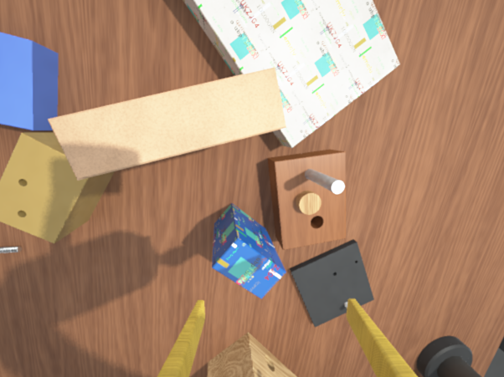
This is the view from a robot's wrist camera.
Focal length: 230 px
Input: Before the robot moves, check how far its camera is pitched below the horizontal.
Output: about 74 deg
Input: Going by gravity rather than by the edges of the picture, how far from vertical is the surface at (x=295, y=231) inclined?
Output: about 90 deg
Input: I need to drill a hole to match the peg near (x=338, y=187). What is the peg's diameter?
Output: about 1.1 cm
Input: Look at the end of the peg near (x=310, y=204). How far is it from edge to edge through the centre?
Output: about 2.3 cm
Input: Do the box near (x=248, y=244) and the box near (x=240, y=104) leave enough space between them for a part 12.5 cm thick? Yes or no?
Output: no
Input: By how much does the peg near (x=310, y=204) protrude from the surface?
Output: about 1.1 cm
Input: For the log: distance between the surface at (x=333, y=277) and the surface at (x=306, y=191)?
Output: about 14.4 cm
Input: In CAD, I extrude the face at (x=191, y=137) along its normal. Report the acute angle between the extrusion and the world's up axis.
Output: about 0 deg
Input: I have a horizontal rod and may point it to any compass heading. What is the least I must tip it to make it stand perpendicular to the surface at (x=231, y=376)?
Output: about 0 deg
